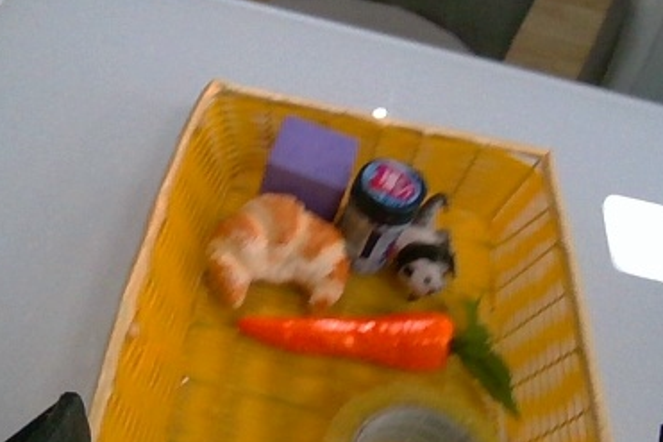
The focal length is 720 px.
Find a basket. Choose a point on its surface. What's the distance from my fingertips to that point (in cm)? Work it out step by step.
Where the fingertips would meet: pixel (365, 424), depth ≈ 10.2 cm
Basket: pixel (209, 421), depth ≈ 42.9 cm
Ahead = object depth − fingertip depth = 42.9 − 10.2 = 32.7 cm
Right of the fingertips ≈ -6.5 cm
Down from the fingertips ≈ 6.7 cm
Total distance = √(ahead² + right² + down²) = √(32.7² + (-6.5)² + 6.7²) = 34.0 cm
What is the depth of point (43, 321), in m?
0.468
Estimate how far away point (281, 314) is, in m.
0.482
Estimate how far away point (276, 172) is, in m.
0.489
